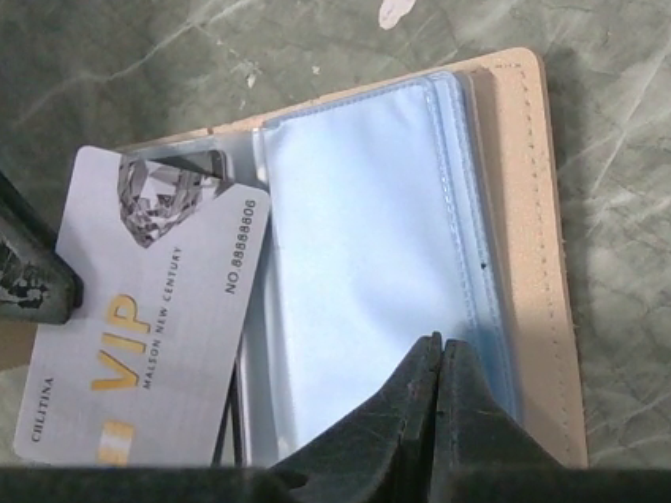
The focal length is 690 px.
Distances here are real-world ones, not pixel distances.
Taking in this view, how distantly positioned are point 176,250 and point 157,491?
0.522ft

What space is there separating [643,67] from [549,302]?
52 millimetres

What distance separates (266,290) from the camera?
0.607ft

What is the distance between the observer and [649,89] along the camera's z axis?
0.427ft

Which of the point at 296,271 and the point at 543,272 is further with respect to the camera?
the point at 296,271

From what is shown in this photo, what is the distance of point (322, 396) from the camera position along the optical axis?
0.175 metres

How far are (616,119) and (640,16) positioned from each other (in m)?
0.021

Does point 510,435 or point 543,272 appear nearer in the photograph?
point 510,435

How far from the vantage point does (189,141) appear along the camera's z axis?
7.86 inches

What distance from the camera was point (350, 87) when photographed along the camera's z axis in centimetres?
17.6

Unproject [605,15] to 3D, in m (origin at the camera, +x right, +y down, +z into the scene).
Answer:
(0.056, -0.049, 0.136)

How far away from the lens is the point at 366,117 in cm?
16.0

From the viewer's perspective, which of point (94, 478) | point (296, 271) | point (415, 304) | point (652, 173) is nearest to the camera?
point (94, 478)

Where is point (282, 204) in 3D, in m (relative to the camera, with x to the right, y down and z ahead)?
(-0.012, -0.012, 0.179)

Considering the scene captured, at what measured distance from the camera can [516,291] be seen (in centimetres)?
14.4

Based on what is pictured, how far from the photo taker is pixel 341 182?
0.545 feet

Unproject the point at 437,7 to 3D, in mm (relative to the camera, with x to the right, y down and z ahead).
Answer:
(24, -57, 160)

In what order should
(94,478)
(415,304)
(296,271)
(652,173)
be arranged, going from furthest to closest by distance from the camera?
(296,271) > (415,304) > (652,173) > (94,478)

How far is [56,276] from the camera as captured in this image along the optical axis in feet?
0.634

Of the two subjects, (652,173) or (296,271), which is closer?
(652,173)

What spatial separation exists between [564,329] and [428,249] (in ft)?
0.115

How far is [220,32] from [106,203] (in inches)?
2.23

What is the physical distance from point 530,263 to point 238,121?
9.4cm
